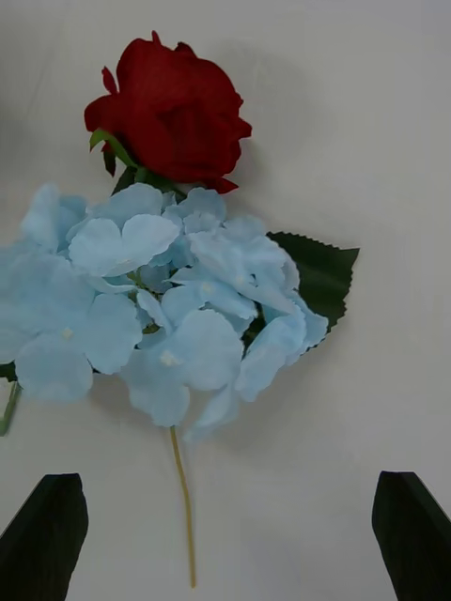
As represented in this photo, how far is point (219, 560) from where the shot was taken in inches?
10.59

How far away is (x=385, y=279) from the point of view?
0.730 ft

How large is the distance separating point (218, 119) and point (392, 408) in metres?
0.196

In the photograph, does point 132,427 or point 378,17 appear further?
point 132,427

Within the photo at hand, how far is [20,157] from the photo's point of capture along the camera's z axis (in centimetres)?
27.2

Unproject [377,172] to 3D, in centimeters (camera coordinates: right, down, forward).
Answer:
(9.3, -7.7, 21.7)

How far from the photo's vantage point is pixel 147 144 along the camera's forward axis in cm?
18.9

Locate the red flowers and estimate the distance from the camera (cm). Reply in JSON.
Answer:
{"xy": [174, 107], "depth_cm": 17.8}

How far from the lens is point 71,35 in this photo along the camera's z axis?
0.253 metres

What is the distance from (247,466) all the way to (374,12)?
29.2cm

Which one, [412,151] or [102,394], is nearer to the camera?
[412,151]

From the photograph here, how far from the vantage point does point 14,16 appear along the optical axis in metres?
0.262

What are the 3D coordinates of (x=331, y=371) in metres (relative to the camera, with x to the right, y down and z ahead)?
(0.071, 0.044, 0.235)

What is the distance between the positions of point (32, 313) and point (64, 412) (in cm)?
16.1

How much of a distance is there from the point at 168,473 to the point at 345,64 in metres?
0.295

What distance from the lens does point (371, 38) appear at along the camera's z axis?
21.1 cm

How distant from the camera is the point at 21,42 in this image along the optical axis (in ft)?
0.862
